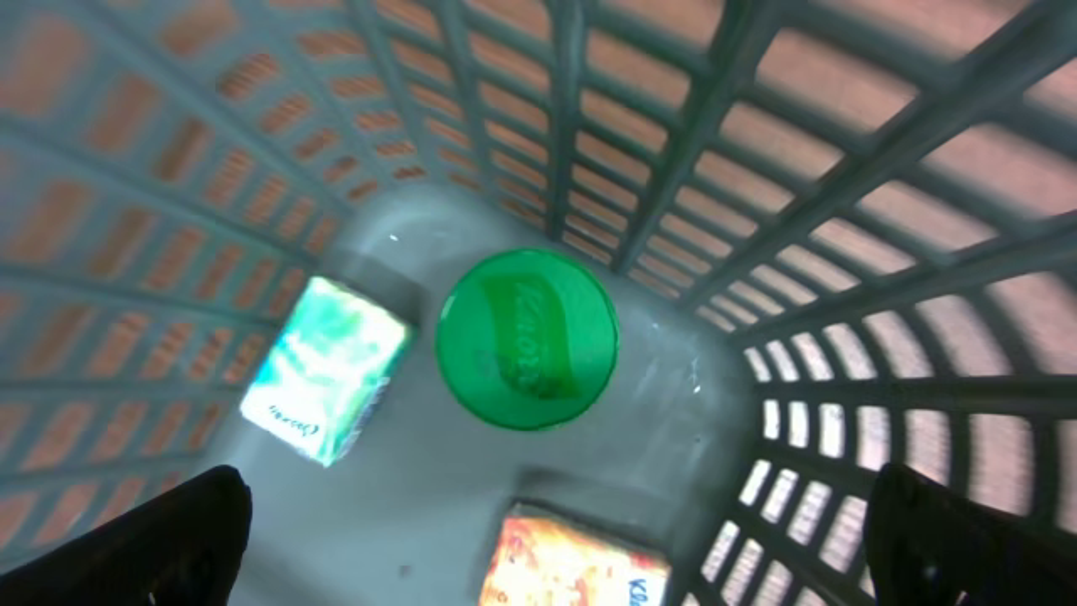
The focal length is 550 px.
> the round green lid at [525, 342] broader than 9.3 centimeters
No.
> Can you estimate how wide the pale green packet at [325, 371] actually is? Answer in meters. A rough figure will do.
Probably around 0.05 meters.
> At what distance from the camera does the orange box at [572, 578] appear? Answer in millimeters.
It's about 235 millimeters away.
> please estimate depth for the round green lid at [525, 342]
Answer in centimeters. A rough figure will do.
It's roughly 18 centimeters from the lens.
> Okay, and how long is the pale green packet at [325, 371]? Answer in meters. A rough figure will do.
Around 0.08 meters long.
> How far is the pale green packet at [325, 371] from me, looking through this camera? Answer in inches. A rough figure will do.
About 10 inches.
